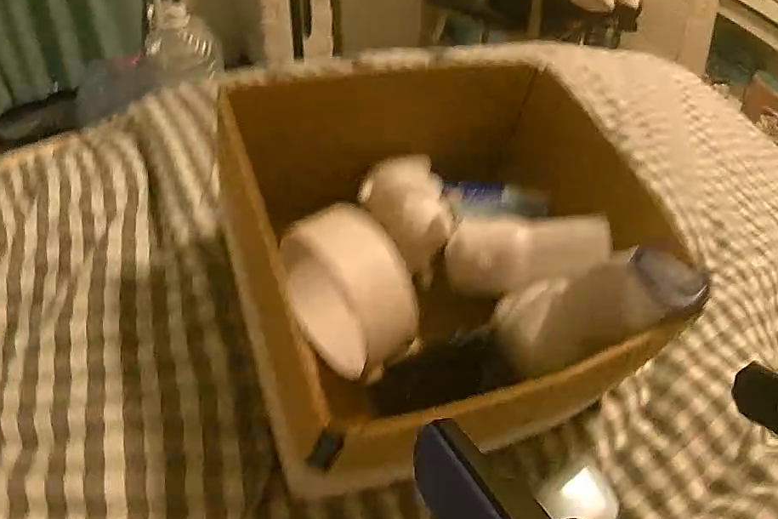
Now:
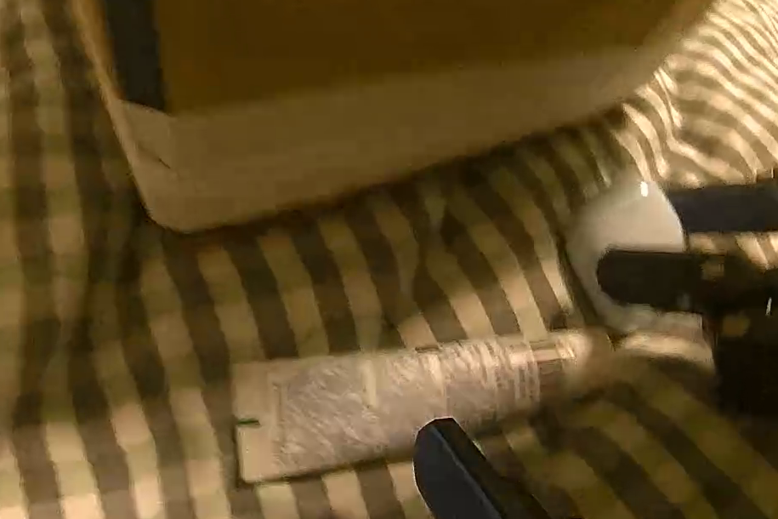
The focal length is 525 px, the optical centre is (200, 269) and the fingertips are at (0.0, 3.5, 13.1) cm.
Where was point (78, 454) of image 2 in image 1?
out of view
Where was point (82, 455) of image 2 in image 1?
out of view
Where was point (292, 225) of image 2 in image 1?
[363, 492]
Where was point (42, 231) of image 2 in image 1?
[219, 484]
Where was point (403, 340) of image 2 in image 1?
out of view
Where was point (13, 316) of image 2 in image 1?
out of view
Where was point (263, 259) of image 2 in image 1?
[343, 511]
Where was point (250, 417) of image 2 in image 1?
out of view
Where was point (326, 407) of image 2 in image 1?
out of view
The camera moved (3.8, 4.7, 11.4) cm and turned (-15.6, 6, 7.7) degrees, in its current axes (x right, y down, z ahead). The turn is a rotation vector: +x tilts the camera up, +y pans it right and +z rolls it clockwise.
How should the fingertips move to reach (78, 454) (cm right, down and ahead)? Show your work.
Match in image 1: out of view, so can't triangulate
Depth: about 13.1 cm
Right of the camera: about -3.3 cm
Down from the camera: about 4.9 cm
Offset = (right, down, depth) - fingertips = (-3.3, 4.9, 13.1) - (0.0, 3.5, 13.1) = (-3.3, 1.4, 0.0) cm
Would the fingertips close on that exact spot? maybe
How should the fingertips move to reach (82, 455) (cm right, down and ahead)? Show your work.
Match in image 1: out of view, so can't triangulate
Depth: about 13.1 cm
Right of the camera: about -3.1 cm
Down from the camera: about 5.0 cm
Offset = (right, down, depth) - fingertips = (-3.1, 5.0, 13.1) - (0.0, 3.5, 13.1) = (-3.1, 1.5, 0.0) cm
Would the fingertips close on that exact spot? maybe
